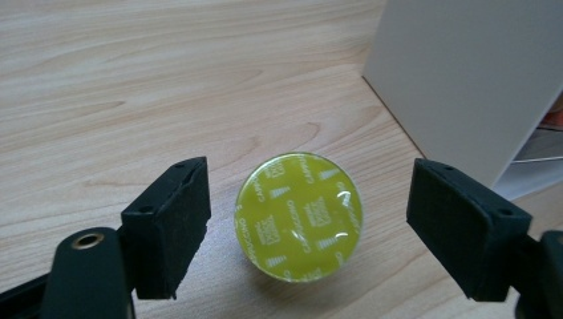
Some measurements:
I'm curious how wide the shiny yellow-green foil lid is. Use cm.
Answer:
5.2
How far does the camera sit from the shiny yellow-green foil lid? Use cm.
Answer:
11.5
